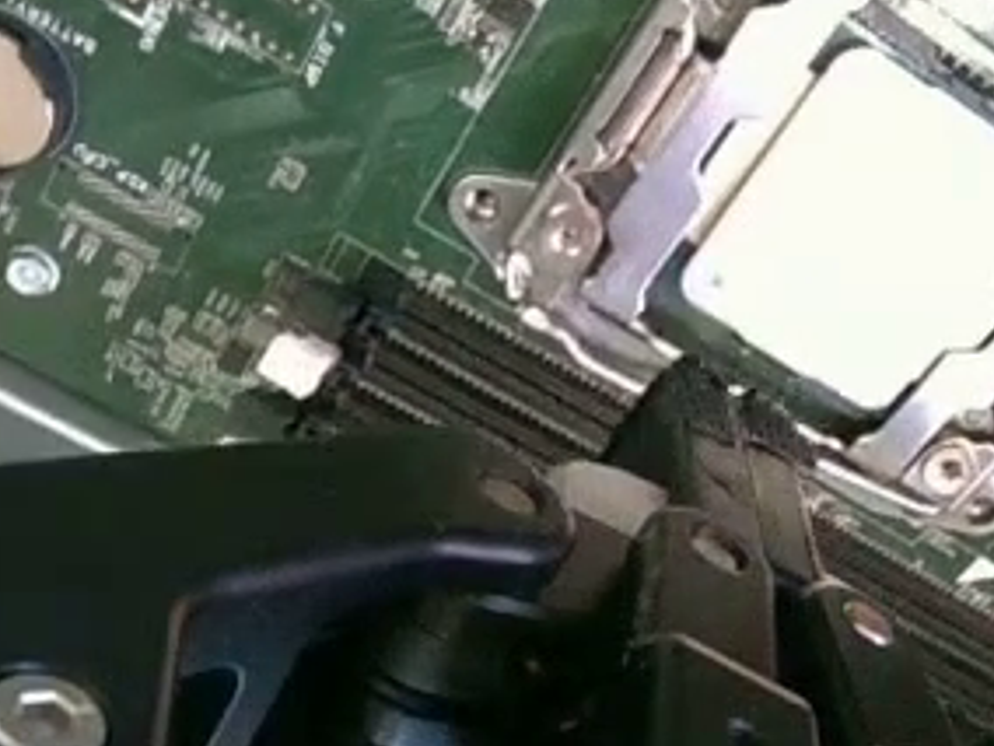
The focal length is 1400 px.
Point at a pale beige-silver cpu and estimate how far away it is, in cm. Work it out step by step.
Pixel: (915, 197)
Opposite edges: (790, 366), (963, 106)
Apparent size = √((963 − 790)² + (366 − 106)²) = 312 px
Real size ≈ 4.3 cm
Distance = focal length × real size ÷ apparent size = 1400 × 4.3 ÷ 312 = 19.3 cm
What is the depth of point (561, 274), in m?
0.202
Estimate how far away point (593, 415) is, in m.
0.217
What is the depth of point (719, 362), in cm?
21.1
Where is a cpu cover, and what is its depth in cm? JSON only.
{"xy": [705, 29], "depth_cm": 18.3}
